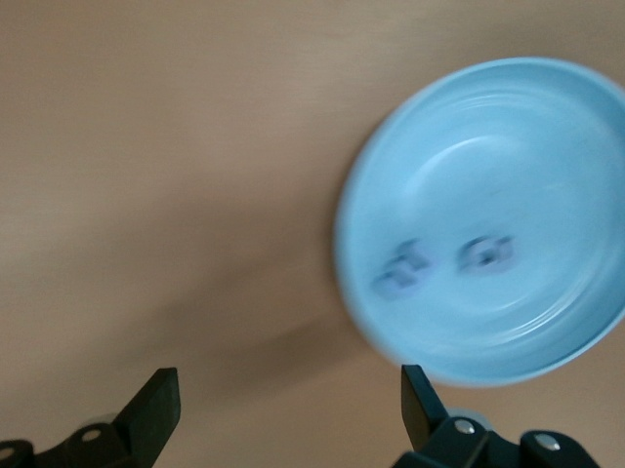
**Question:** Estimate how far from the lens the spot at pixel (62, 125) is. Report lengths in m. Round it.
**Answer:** Close to 0.22 m.

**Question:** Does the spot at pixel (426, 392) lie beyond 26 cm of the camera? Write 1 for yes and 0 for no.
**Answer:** 0

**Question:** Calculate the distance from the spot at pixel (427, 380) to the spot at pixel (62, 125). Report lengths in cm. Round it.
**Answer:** Around 23 cm.

